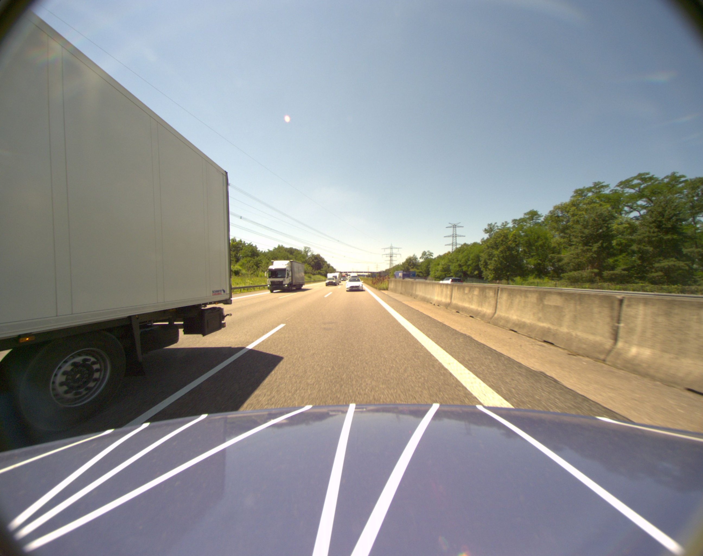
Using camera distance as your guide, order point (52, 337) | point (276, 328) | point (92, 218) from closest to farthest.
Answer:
point (52, 337) → point (92, 218) → point (276, 328)

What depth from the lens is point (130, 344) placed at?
3.38 metres

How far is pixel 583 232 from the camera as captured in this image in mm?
44578

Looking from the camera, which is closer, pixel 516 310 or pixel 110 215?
pixel 110 215

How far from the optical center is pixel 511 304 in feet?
22.6

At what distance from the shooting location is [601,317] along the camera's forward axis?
14.3 ft

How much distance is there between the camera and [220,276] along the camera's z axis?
5386 millimetres

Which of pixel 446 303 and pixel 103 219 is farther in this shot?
pixel 446 303

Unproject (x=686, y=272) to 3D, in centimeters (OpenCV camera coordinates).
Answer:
(5105, -125, 3781)

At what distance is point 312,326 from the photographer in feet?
27.6

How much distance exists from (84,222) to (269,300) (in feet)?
53.6

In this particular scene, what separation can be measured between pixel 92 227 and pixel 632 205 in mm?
82808

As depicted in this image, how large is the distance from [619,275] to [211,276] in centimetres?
5868

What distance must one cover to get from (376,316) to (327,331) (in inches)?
124

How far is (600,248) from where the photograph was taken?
42.4m

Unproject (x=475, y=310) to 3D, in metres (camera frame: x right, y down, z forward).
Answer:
(4.39, 1.08, 8.87)

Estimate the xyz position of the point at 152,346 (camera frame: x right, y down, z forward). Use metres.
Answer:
(-3.15, 1.03, 3.87)

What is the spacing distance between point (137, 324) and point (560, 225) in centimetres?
8195

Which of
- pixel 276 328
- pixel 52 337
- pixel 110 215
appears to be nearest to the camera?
pixel 52 337

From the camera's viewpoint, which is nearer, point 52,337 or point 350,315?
point 52,337

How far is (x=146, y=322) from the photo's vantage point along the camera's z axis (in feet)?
11.2

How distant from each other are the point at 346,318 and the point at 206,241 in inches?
239

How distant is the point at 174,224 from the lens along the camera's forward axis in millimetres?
4033
